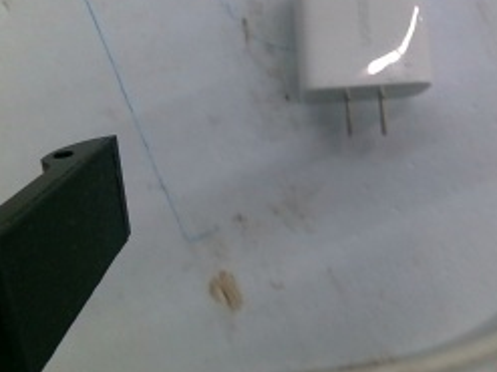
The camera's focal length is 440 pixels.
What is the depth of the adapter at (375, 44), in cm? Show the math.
Actual span ≈ 4.6 cm
Edges: (296, 49), (426, 41)
Apparent span = sqrt((426 - 296)^2 + (49 - 41)^2) = 130 px
Distance = focal length * actual span / apparent span = 440 * 4.6 / 130 = 15.6 cm
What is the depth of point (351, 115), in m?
0.178
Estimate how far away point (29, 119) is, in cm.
18.1
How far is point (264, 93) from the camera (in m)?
0.180
